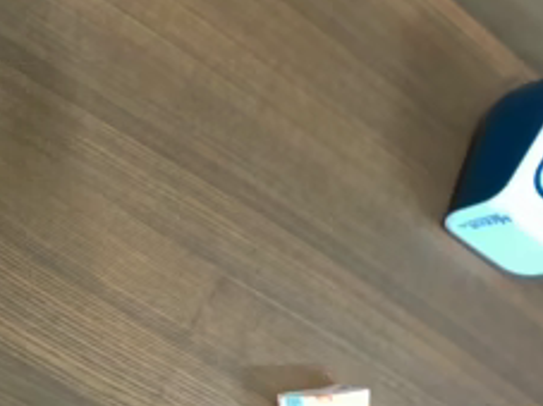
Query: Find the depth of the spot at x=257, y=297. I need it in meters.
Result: about 0.479 metres
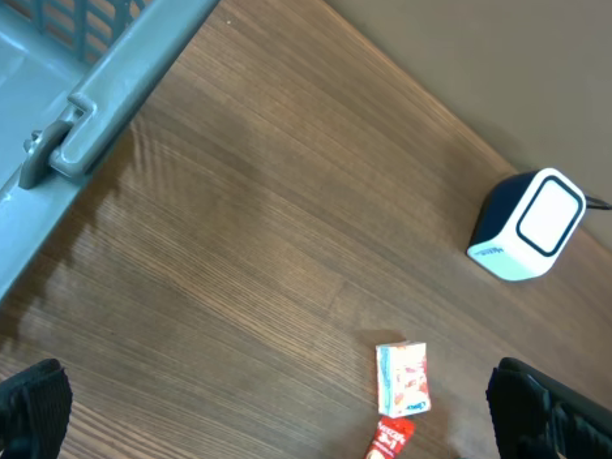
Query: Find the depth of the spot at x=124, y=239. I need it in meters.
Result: about 0.375 metres
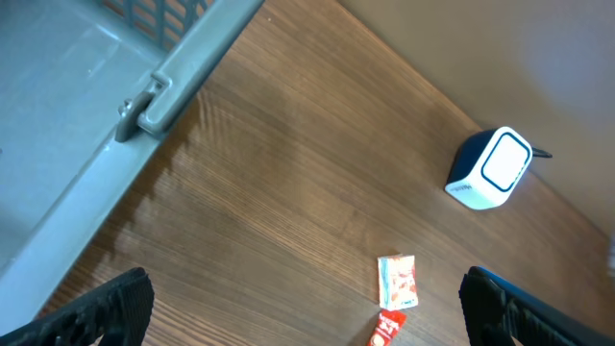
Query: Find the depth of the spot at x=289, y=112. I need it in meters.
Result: about 0.446 metres
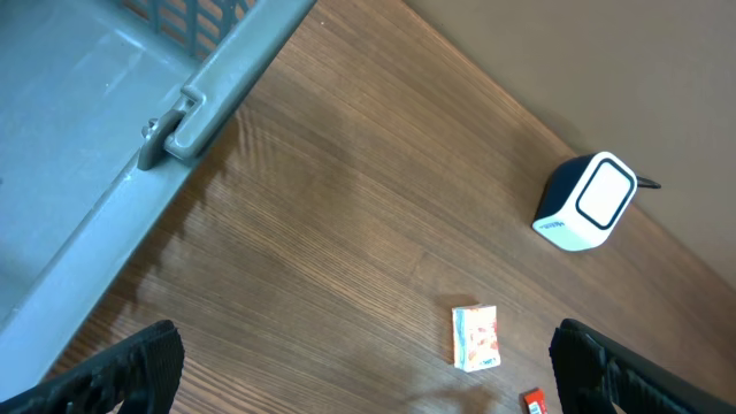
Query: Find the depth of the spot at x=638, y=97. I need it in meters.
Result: about 0.468 metres
